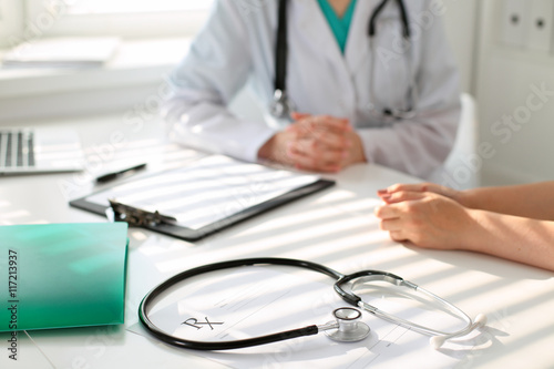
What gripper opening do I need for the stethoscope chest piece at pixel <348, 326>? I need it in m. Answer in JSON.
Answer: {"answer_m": 0.05}
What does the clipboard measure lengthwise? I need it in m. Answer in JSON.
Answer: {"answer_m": 0.37}
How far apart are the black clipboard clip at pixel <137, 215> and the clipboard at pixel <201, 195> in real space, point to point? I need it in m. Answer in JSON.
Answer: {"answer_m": 0.11}
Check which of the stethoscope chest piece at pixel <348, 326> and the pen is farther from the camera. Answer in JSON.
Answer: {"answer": "pen"}
